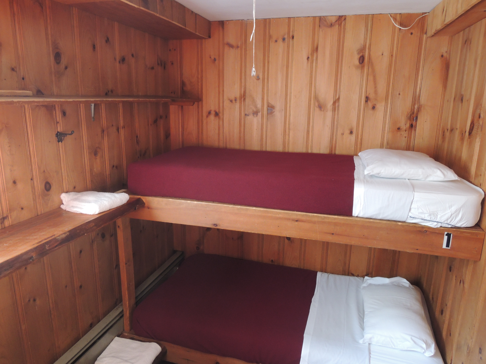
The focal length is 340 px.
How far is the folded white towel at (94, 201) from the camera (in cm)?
181.8
